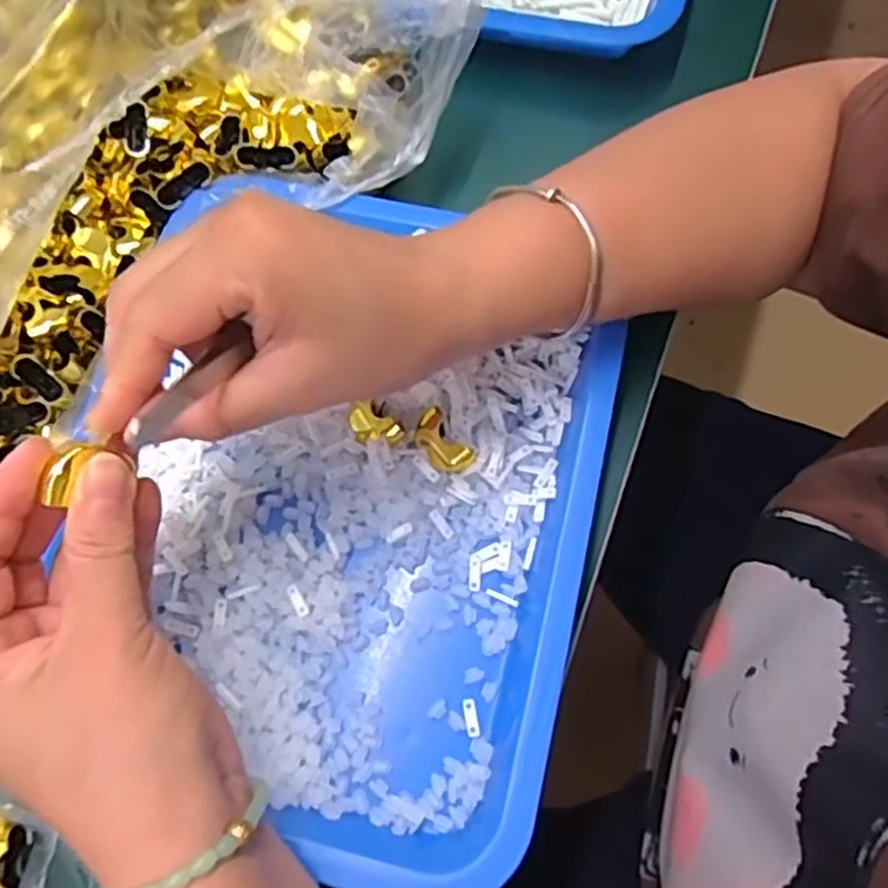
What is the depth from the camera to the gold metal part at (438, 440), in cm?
32.9
